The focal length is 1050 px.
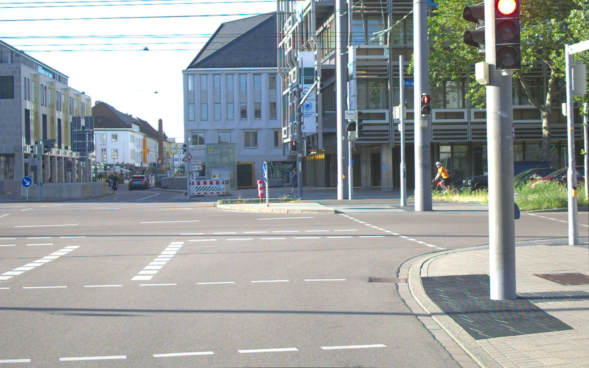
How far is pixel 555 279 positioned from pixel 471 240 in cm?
679

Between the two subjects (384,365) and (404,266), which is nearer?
(384,365)

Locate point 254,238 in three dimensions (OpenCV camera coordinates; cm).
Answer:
(-75, 115, 2085)

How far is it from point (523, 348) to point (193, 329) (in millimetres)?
3041

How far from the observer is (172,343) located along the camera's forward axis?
8.97 metres

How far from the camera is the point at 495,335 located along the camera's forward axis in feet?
30.3

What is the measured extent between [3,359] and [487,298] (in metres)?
5.62

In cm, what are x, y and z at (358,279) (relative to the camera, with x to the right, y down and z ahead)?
(86, 129, 1372)

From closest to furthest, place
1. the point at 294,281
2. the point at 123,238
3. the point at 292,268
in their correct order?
the point at 294,281
the point at 292,268
the point at 123,238

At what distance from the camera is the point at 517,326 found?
959 cm

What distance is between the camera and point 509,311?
10801 millimetres

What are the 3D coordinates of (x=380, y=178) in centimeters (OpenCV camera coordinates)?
(623, -16, 7461)

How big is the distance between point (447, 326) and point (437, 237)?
1129 centimetres

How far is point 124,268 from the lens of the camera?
1529 centimetres

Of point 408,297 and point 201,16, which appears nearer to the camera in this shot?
point 408,297

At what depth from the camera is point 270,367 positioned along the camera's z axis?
311 inches

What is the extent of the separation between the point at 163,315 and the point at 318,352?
246 cm

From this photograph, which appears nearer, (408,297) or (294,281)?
(408,297)

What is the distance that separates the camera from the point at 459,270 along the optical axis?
48.0 feet

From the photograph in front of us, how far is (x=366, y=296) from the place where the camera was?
12003mm

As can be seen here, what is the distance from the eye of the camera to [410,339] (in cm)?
914

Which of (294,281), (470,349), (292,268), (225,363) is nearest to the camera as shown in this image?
(225,363)

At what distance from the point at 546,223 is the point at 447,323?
1572 cm
